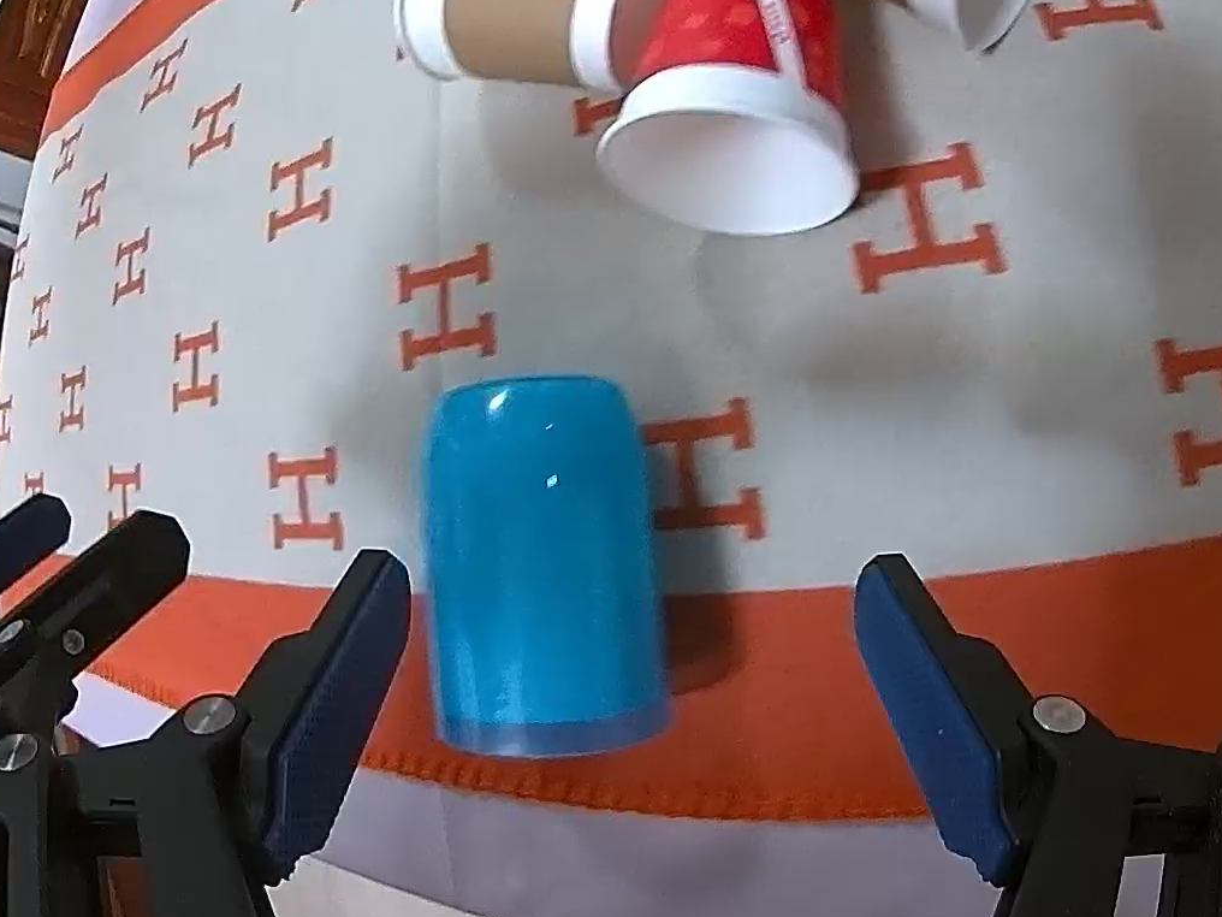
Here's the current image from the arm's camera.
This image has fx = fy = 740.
Input: Determine whether the blue cup @ x=549, y=644 is narrower than 5 inches. (yes/no)
Output: yes
